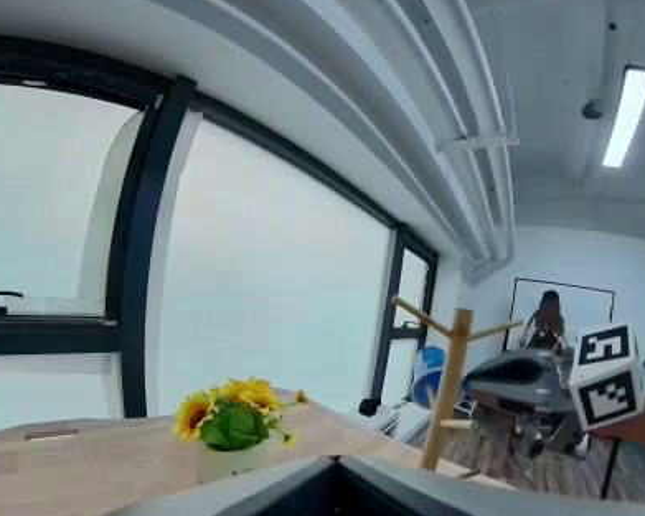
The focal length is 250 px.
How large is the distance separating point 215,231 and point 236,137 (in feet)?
1.399

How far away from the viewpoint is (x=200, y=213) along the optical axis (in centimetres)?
95.1

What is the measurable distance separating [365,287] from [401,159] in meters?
0.863

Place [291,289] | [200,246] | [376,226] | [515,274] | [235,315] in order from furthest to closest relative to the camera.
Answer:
[515,274] > [376,226] > [291,289] > [235,315] > [200,246]

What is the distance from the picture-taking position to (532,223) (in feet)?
8.818

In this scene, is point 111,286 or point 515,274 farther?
point 515,274

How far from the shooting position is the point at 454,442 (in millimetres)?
1629

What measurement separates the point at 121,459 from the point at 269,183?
1.147m

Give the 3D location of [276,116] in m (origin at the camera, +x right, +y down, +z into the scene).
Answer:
(-0.187, -0.594, 1.020)

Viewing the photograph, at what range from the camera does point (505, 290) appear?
8.783ft

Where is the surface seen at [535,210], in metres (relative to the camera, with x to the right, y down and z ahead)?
(2.670, -0.776, 2.696)

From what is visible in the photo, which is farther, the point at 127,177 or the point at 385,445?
the point at 127,177

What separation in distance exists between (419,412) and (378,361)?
962 mm

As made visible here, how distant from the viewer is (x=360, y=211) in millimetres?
1700

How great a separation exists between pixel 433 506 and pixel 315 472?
0.156 ft

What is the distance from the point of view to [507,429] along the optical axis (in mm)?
1863

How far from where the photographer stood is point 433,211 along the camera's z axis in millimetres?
1786

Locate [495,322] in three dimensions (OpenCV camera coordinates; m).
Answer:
(2.151, 0.686, 2.634)

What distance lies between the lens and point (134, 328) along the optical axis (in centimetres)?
65.3

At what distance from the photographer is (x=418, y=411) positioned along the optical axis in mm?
2118

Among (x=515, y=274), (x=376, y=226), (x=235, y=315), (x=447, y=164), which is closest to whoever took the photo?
(x=235, y=315)

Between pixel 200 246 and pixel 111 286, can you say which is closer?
pixel 111 286

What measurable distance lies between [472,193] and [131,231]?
197.0 centimetres
